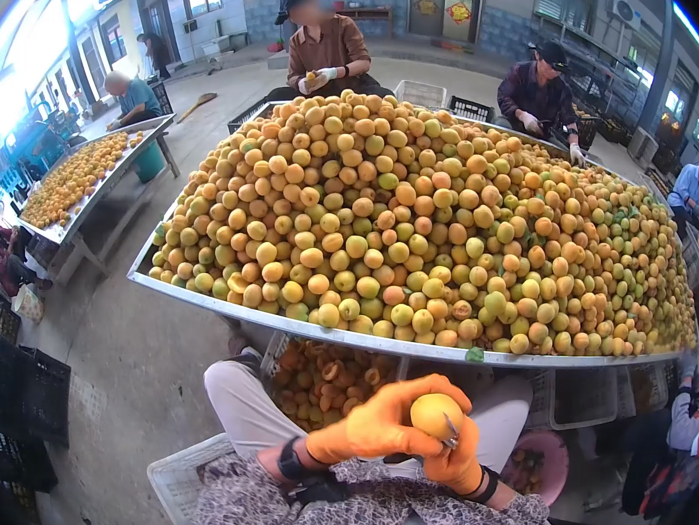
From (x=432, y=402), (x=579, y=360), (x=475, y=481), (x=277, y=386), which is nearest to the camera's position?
(x=432, y=402)

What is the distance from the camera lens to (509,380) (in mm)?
502

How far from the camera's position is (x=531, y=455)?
57.7 cm

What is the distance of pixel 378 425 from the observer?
21.3 centimetres

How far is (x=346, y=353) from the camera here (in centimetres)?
72.6

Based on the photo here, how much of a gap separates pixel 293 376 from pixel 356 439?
50.1 cm

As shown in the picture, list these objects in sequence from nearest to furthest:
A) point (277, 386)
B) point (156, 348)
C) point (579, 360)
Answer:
point (579, 360) < point (277, 386) < point (156, 348)

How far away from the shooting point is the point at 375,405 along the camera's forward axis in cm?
23.1

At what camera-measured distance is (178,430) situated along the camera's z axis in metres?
0.71

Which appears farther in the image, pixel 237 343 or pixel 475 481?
pixel 237 343

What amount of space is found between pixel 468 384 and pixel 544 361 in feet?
1.24

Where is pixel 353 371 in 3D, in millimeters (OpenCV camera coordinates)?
(10, 295, 696)

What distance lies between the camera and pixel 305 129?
588 millimetres

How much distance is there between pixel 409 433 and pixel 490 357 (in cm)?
35.2

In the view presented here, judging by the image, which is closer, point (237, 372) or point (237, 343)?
point (237, 372)

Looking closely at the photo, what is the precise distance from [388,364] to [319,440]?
50.9 centimetres

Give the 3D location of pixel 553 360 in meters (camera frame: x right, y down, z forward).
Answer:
(0.430, 0.208, 0.424)

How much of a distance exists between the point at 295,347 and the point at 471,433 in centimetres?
59.7

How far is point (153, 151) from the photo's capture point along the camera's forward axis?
1308mm

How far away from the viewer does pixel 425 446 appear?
0.549 ft

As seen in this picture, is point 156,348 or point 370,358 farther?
point 156,348

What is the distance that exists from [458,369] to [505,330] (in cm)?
39.4

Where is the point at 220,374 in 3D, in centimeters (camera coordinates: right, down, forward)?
(-25.6, 22.2, 46.1)
